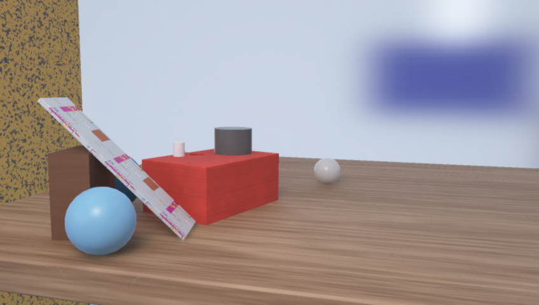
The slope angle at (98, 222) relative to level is 77°.
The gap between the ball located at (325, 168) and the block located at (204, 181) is 11.2 centimeters.
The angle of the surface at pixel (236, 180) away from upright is 0°.
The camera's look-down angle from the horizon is 7°.
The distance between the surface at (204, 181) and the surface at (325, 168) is 25.5 centimeters.
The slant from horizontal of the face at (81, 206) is 51°.
